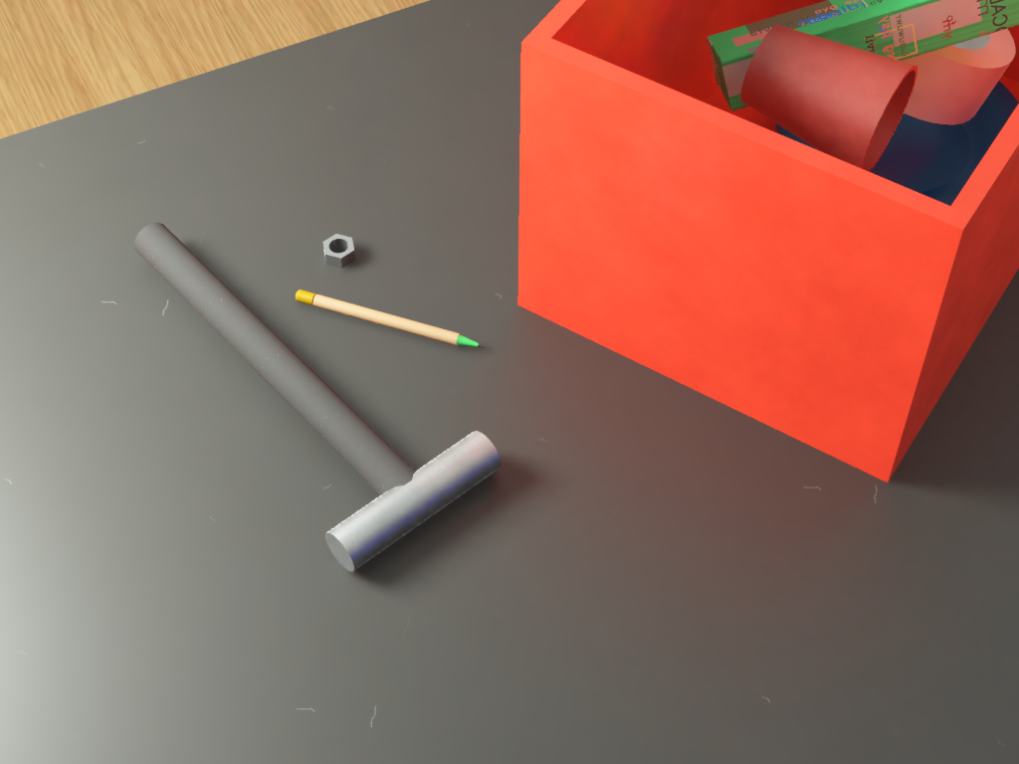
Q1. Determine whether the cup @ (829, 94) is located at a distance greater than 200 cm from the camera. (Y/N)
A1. N.

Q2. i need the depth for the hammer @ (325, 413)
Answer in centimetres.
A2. 106.2 cm.

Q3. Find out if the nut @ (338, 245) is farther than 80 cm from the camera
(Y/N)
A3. Y.

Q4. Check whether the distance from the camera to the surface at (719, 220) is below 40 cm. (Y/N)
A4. N.

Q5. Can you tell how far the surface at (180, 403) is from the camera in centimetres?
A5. 109.7 cm.

